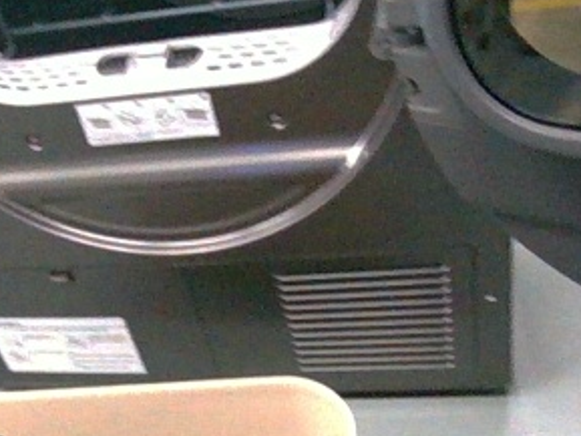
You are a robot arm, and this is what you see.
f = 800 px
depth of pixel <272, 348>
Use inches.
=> 31.0 inches
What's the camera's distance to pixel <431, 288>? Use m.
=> 0.716 meters
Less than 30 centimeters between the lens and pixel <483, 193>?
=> no
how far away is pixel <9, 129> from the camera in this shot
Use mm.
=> 700 millimeters
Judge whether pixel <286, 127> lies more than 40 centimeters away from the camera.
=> yes
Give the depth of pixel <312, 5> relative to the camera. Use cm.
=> 66.6 centimeters
